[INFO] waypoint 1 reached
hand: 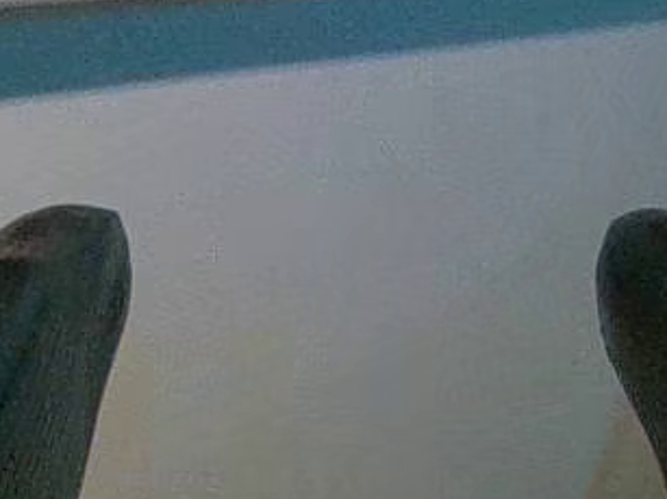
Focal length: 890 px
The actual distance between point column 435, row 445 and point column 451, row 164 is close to 21.3 centimetres.
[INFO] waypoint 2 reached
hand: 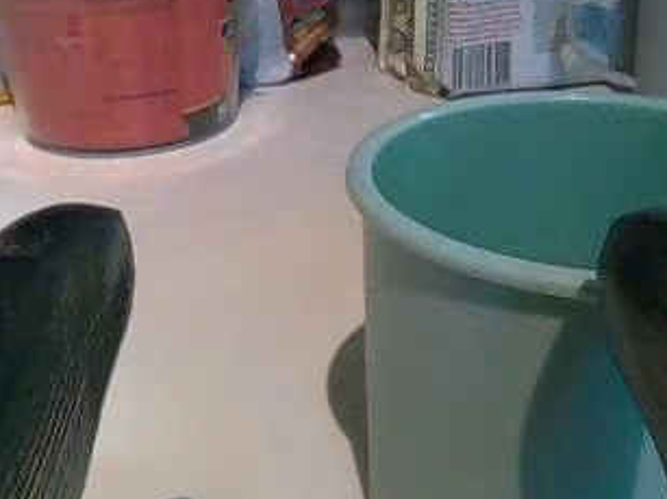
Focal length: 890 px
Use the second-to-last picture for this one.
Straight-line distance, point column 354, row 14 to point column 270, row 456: 26.6 centimetres.
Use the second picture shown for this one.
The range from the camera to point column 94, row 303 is 8.9 centimetres.
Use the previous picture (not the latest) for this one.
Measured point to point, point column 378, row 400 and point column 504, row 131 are 17.7 centimetres apart.
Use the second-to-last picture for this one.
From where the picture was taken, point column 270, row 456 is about 50.4 centimetres away.
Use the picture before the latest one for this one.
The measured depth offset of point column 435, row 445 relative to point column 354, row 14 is 21.0 centimetres.
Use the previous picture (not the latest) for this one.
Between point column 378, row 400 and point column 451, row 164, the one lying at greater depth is point column 378, row 400.
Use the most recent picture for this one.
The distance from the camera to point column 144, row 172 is 37.1 centimetres.
